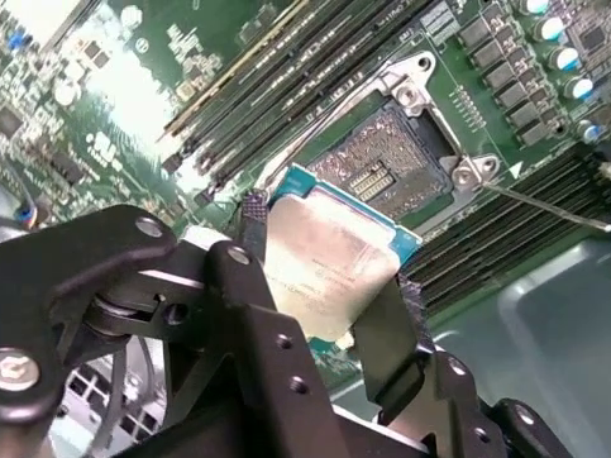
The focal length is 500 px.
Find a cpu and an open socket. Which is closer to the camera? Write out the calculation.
Cpu: pixel (325, 271), depth ≈ 15.1 cm
Open socket: pixel (386, 157), depth ≈ 22.9 cm
Compare the depths: 15.1 < 22.9
Answer: cpu
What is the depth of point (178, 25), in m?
0.21
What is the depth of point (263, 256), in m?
0.12
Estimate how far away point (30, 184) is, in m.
0.25
